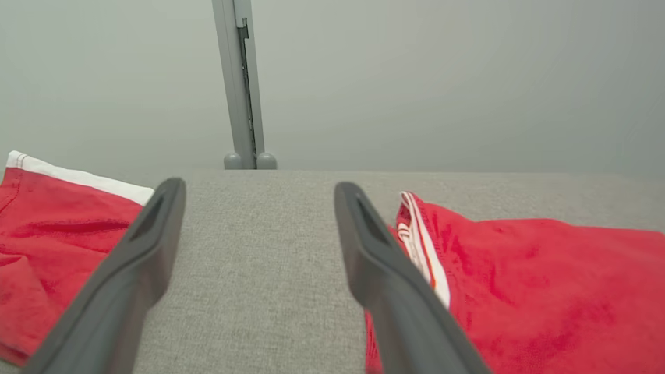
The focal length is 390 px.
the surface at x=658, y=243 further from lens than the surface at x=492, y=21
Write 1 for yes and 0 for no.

0

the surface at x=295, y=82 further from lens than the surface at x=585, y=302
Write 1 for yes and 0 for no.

1

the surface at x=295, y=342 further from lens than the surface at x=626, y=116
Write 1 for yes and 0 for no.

0

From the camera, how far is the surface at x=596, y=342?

21.7 centimeters

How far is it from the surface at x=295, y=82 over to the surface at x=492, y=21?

32.5 centimeters

